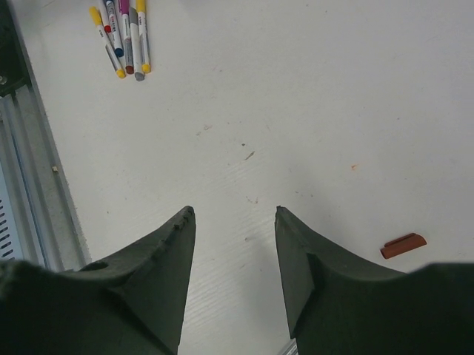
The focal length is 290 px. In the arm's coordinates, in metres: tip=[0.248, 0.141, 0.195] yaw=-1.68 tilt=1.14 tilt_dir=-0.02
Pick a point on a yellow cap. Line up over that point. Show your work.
Yellow cap: at (94, 12)
Going straight down, the gripper lands at: (266, 235)
Error right in the image: about -0.252 m
Error up in the image: about 0.333 m
Image right, in the arm's axes = (cos(yaw), sin(yaw)) = (cos(-1.68), sin(-1.68)) = (-0.109, -0.994)
Image up, in the arm's axes = (-sin(yaw), cos(yaw)) = (0.994, -0.109)
Move = error right * image right + error up * image up = -0.252 * (-0.109, -0.994) + 0.333 * (0.994, -0.109) = (0.358, 0.214) m
Target = tip + move = (0.248, 0.141) + (0.358, 0.214) = (0.606, 0.355) m
Length of the move = sqrt(0.358^2 + 0.214^2) = 0.417 m
Lined up to begin with (within 0.02 m)? 0.417 >= 0.02, so no
